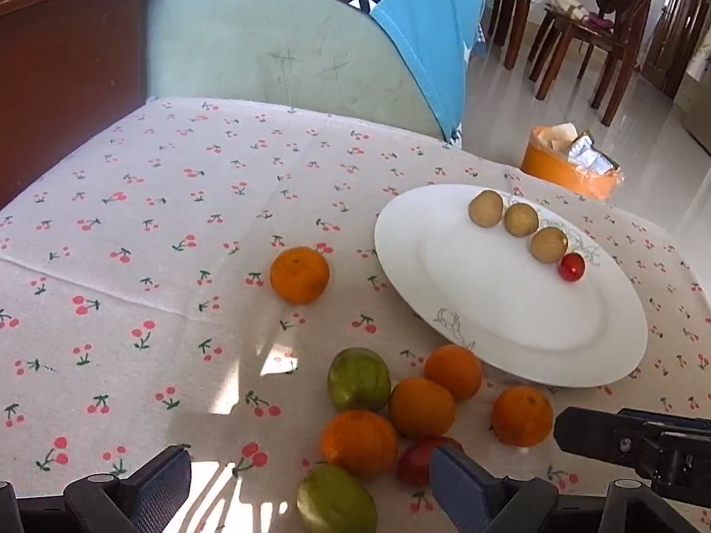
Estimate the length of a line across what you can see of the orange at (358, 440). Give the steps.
Physical span ~ 3.2 cm
Edges: (327, 426), (396, 459)
Span in pixels = sqrt((396 - 327)**2 + (459 - 426)**2) = 76 px
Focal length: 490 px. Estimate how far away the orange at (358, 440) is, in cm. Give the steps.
Depth = focal length * physical span / span in pixels = 490 * 3.2 / 76 = 20.6 cm
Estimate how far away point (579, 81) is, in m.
2.367
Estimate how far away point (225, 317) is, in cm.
25.8
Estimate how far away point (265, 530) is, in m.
0.186
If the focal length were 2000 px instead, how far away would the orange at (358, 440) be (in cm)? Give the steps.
Depth = focal length * physical span / span in pixels = 2000 * 3.2 / 76 = 84.2 cm
